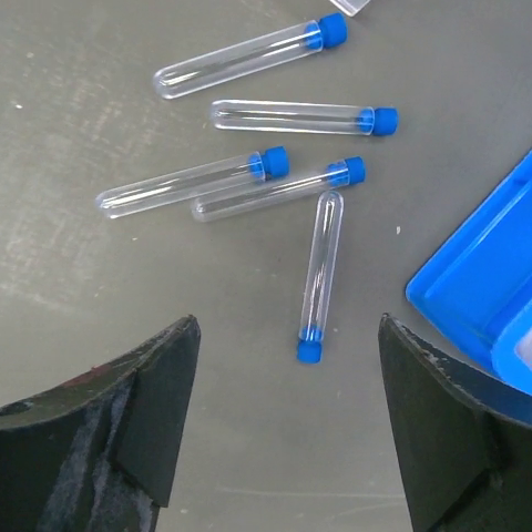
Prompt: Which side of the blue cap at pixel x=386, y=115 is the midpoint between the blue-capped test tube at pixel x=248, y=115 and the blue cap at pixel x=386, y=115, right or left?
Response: left

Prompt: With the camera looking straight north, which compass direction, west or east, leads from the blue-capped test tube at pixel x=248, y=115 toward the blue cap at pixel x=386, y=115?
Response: east

